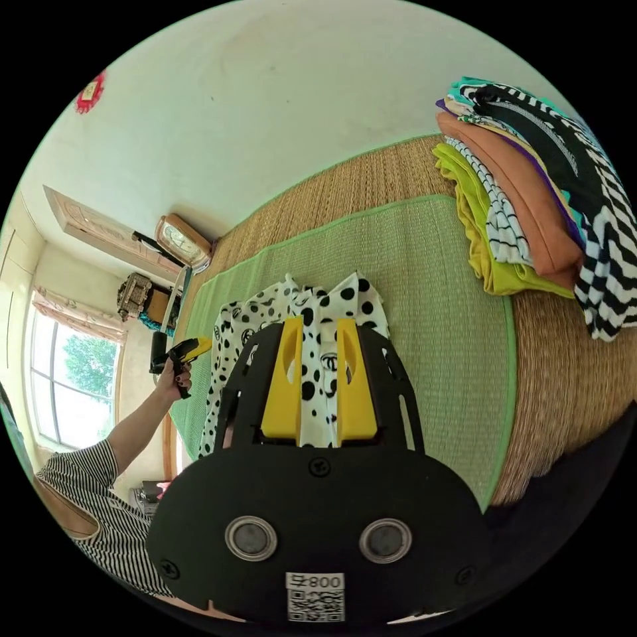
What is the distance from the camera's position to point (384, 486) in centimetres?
3.9

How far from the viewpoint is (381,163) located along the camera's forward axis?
0.342m

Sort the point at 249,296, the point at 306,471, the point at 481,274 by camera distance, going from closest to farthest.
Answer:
1. the point at 306,471
2. the point at 481,274
3. the point at 249,296

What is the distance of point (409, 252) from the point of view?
255 mm

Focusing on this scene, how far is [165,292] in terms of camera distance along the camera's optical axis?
2.003m

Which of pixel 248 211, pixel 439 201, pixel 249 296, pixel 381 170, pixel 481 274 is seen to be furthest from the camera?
pixel 248 211

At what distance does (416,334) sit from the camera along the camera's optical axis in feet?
0.731

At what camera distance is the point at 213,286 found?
731 mm

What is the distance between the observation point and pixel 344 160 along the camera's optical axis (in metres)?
0.426

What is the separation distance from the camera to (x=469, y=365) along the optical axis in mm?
171

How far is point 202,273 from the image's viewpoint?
0.948m

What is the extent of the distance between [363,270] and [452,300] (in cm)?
14.9

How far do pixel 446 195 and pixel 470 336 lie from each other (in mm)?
246

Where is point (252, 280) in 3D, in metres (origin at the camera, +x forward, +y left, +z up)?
(0.505, 0.192, 0.125)

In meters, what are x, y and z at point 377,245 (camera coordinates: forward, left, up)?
(0.297, -0.101, 0.135)

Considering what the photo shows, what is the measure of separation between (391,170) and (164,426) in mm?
4109

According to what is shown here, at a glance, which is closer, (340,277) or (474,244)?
(474,244)

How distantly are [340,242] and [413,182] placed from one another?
0.203 meters

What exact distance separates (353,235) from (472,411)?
13.23 inches

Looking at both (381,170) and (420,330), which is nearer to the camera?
(420,330)

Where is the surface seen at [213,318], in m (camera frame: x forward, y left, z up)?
(0.635, 0.400, 0.022)

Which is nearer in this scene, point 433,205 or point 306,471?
point 306,471

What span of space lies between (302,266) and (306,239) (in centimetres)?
7.3
